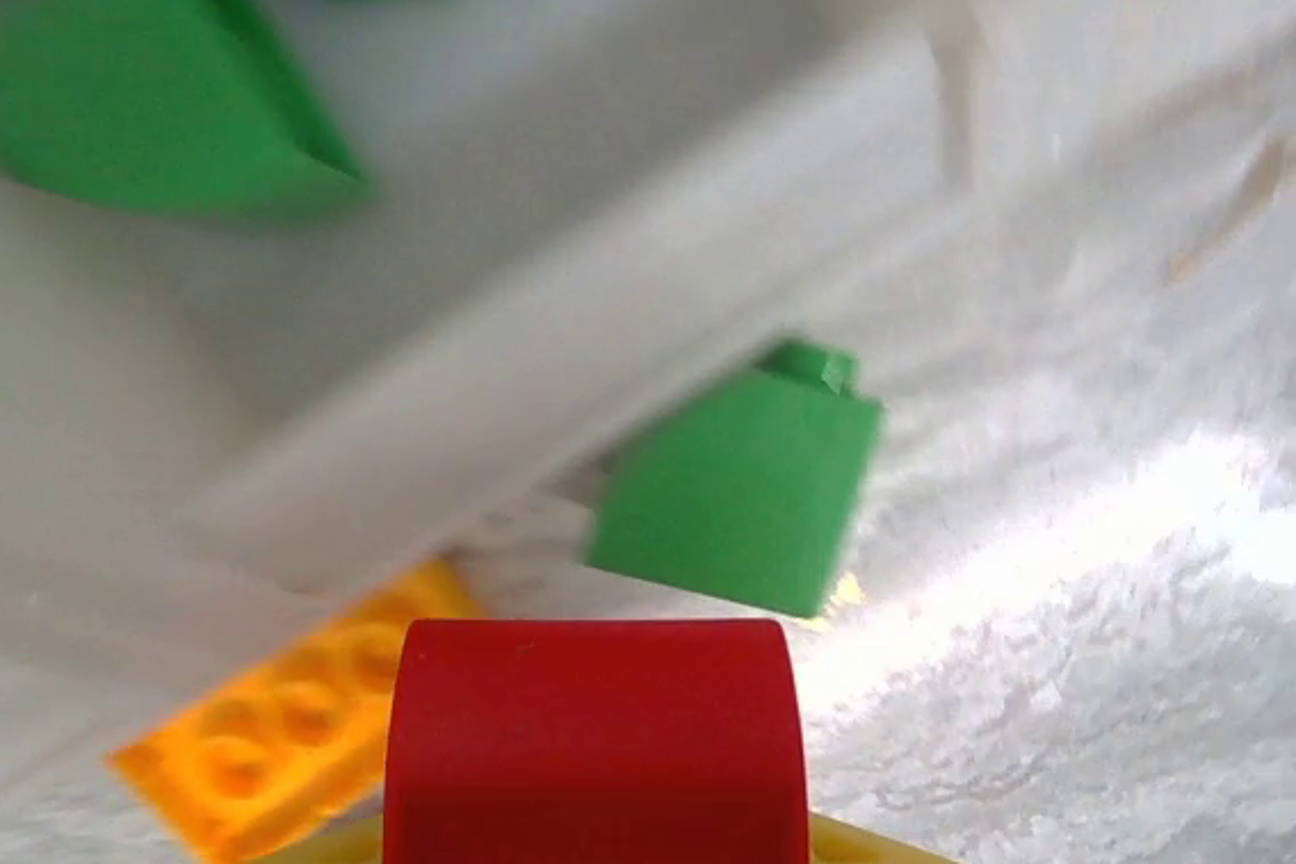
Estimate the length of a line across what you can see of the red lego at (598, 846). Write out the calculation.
Actual span ≈ 3.2 cm
Opposite edges: (382, 846), (808, 846)
Apparent span = 808 − 382 = 426 px
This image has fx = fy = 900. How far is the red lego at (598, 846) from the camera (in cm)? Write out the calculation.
Depth = focal length × actual span ÷ apparent span = 900 × 3.2 ÷ 426 = 6.8 cm
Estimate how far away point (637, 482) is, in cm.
11.0
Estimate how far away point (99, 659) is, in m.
0.108
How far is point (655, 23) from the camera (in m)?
0.123
